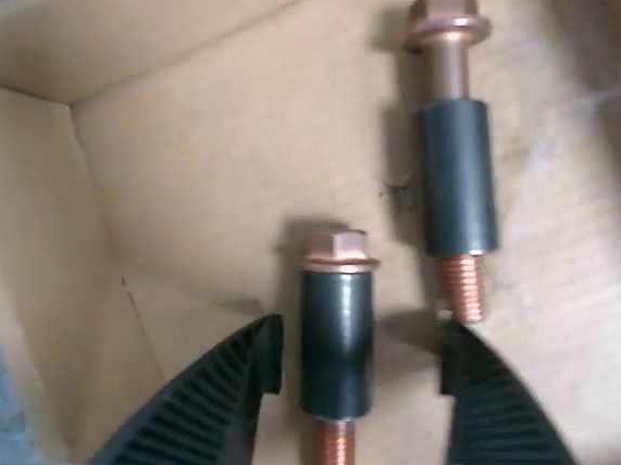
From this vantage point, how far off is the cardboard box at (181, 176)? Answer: 5.6 inches
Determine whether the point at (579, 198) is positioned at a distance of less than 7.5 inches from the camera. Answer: Yes
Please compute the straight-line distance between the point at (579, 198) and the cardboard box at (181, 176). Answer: 4.2 inches
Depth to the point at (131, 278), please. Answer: 5.7 inches
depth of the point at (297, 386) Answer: 5.4 inches
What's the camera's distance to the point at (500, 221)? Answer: 5.0 inches
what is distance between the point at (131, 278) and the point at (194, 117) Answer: 2.0 inches
